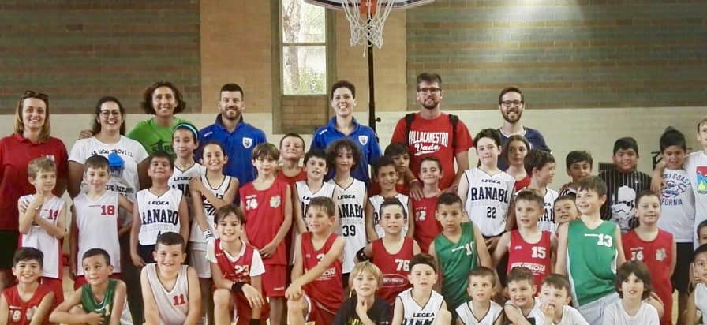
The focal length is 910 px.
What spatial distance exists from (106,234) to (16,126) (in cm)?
102

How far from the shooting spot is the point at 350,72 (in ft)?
64.8

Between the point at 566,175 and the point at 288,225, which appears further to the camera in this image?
the point at 566,175

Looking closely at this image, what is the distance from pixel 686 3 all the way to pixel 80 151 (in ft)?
55.3

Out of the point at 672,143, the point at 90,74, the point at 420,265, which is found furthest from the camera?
the point at 90,74

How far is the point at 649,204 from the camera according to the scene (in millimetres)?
6133

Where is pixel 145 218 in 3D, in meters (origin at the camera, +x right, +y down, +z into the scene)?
(-1.48, 0.40, 6.49)

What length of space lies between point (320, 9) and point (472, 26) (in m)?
3.34

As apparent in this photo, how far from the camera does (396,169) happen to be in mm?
6729

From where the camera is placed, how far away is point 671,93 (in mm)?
20025

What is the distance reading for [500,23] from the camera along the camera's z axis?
788 inches

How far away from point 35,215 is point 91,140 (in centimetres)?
81

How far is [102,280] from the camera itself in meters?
6.08

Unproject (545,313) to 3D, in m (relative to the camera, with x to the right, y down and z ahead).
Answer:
(1.16, 0.92, 5.55)

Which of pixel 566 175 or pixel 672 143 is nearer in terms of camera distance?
pixel 672 143

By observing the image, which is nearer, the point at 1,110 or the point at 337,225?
the point at 337,225

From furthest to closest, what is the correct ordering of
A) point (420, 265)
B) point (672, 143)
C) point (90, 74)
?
1. point (90, 74)
2. point (672, 143)
3. point (420, 265)

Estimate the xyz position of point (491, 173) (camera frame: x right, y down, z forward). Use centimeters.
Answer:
(101, 8, 668)

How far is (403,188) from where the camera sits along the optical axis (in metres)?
7.01

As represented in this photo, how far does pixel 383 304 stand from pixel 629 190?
2.40 metres

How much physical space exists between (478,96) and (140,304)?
13924 millimetres

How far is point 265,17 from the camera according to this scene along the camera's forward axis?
19.8 m

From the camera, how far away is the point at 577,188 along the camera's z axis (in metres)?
6.55
